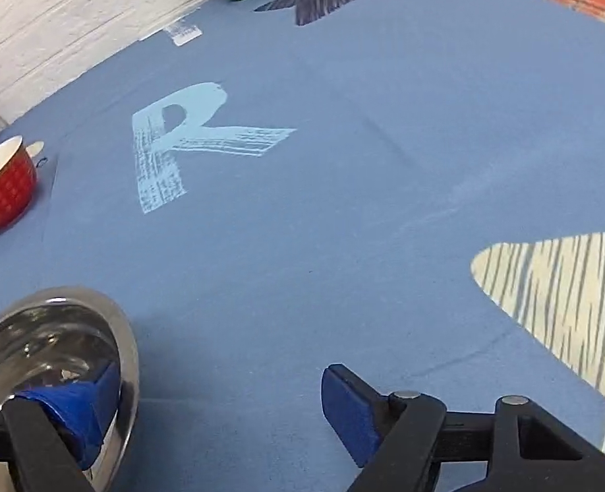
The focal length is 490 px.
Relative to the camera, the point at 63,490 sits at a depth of two inches.
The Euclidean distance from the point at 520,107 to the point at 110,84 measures twenty-two inches.
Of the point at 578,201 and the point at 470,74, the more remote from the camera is the point at 470,74.
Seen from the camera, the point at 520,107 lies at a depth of ten inches.
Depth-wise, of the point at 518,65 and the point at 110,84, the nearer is the point at 518,65.
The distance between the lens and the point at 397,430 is three inches.
